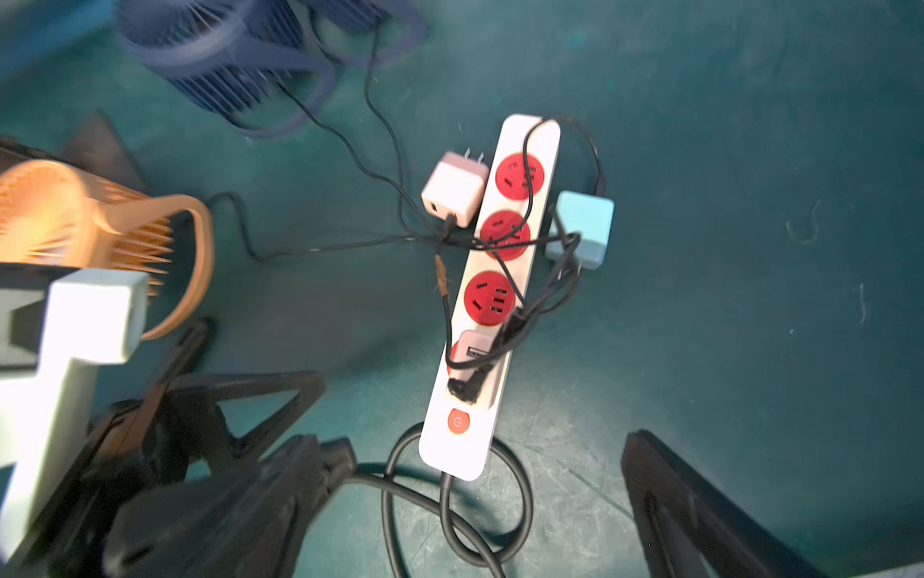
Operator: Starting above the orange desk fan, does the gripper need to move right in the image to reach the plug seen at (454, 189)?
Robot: Yes
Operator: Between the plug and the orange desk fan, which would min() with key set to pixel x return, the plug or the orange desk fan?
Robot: The orange desk fan
